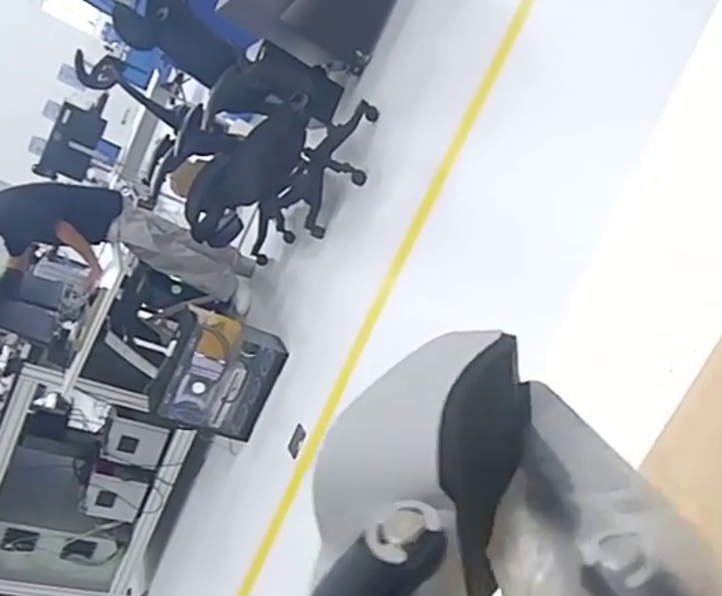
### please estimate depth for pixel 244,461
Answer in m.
About 3.09 metres.

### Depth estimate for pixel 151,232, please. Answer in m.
About 3.66 metres.

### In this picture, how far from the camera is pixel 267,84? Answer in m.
About 3.35 metres.

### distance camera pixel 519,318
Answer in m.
About 1.70 metres.

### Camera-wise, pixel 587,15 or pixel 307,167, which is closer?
Pixel 587,15.

